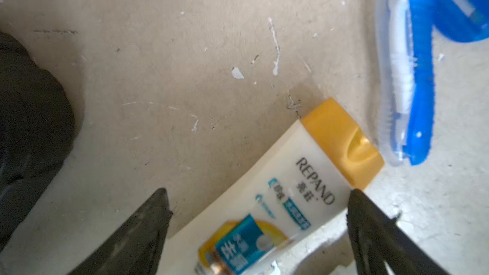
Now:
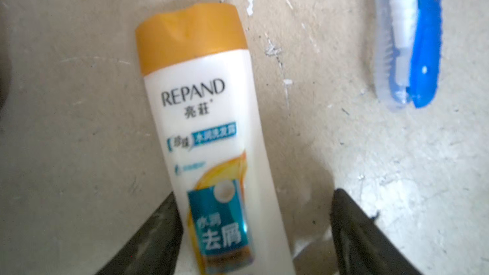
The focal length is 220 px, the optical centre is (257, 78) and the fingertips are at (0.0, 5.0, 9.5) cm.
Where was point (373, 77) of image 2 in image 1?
[376, 134]
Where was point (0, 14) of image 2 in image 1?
[79, 64]
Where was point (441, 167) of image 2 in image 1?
[435, 214]
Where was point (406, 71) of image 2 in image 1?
[404, 133]
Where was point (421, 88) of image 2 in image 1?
[416, 149]
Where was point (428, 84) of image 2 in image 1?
[421, 146]
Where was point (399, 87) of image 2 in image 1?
[397, 146]
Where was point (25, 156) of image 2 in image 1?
[91, 178]
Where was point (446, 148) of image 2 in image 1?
[440, 197]
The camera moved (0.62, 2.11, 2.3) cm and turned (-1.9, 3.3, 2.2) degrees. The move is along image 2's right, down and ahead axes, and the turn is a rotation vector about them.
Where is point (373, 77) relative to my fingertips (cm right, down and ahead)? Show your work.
In image 1: (376, 134)
Lens distortion: small, but non-square pixels can throw off triangulation
Depth by eye ≈ 9.7 cm
Right of the camera = (x - centre x) * depth / focal length = (373 - 257) * 9.7 / 220 = 5.1 cm
Down from the camera = (y - centre y) * depth / focal length = (77 - 78) * 9.7 / 220 = 0.0 cm
Offset = (right, down, depth) - fingertips = (5.1, 0.0, 9.7) - (0.0, 5.0, 9.5) = (5.1, -5.0, 0.2) cm
Between the fingers? no
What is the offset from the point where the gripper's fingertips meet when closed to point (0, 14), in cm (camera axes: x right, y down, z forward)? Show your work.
In image 1: (79, 64)
Lens distortion: small
Corrected for the turn = (79, 64) rotated by (1.9, -3.3, -2.2) degrees = (56, 63)
Disparity in x = 56 - 0 = 56 px
Pixels from centre = 56 - 257 = -201 px
Depth = (focal length * move right - pixels from centre * move ahead) / disparity = (220 * 0.62 - (-201) * 2.3) / 56 = (136.4 - (-462.3)) / 56 = 598.7 / 56 = 10.7 cm
Right of the camera = (x - centre x) * depth / focal length = (0 - 257) * 10.7 / 220 = -12.5 cm
Down from the camera = (y - centre y) * depth / focal length = (14 - 78) * 10.7 / 220 = -3.1 cm
Offset = (right, down, depth) - fingertips = (-12.5, -3.1, 10.7) - (0.0, 5.0, 9.5) = (-12.5, -8.1, 1.2) cm
Between the fingers? no
